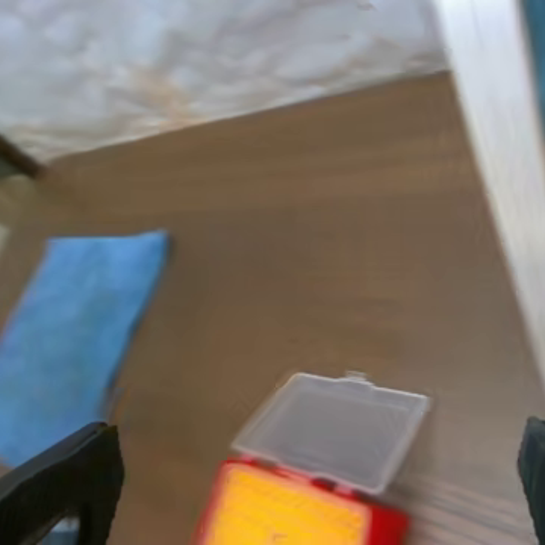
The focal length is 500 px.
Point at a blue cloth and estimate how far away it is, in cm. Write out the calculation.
Pixel: (43, 386)
Opposite edges: (7, 463), (123, 237)
Size in pixels = √((123 - 7)² + (463 - 237)²) = 254 px
Real size ≈ 31.1 cm
Distance from the camera = focal length · real size / size in pixels = 500 · 31.1 / 254 = 61.2 cm
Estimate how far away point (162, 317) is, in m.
0.56
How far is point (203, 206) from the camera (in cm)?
62.0
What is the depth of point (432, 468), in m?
0.34
